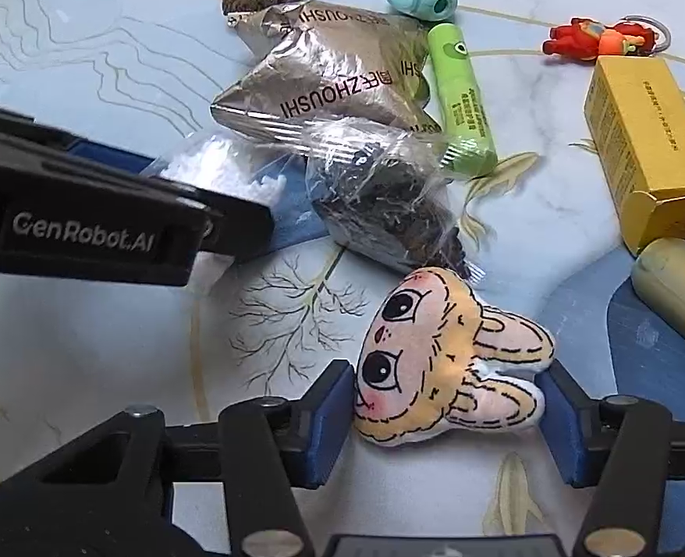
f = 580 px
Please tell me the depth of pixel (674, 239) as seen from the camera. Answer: The depth is 17.4 cm.
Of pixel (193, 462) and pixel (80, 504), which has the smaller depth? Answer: Pixel (80, 504) is closer.
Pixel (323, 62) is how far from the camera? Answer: Close to 20.8 cm.
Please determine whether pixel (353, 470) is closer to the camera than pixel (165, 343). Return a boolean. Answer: True
